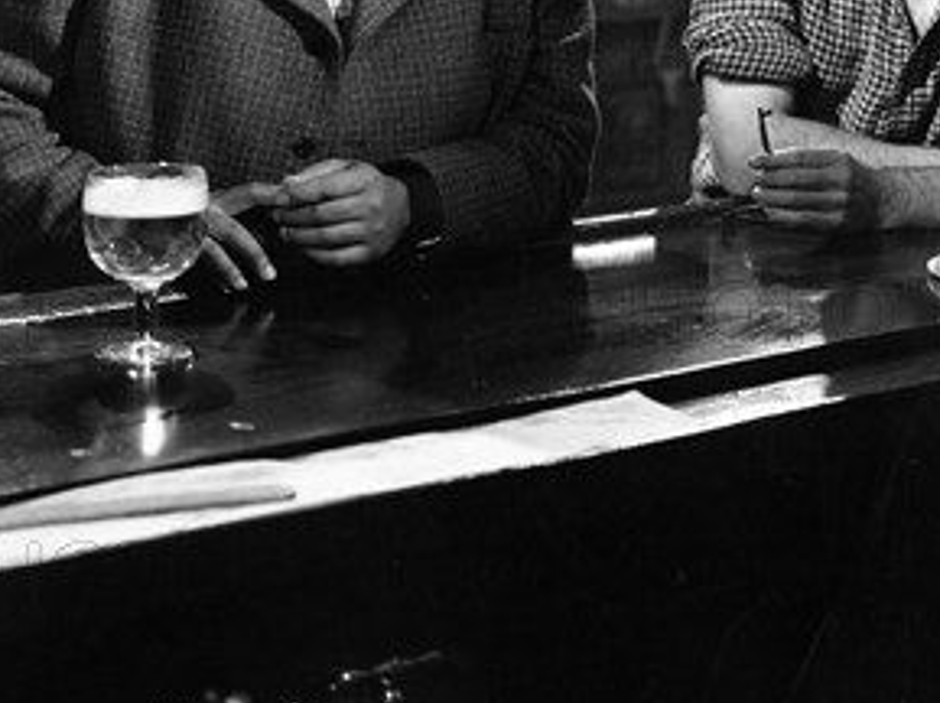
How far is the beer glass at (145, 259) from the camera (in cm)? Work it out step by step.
Endpoints: (145, 165), (145, 377)
Actual size ≈ 20.6 cm
Apparent size = 377 − 165 = 212 px
Focal length ≈ 2800 px
Depth = focal length × actual size ÷ apparent size = 2800 × 20.6 ÷ 212 = 272.1 cm
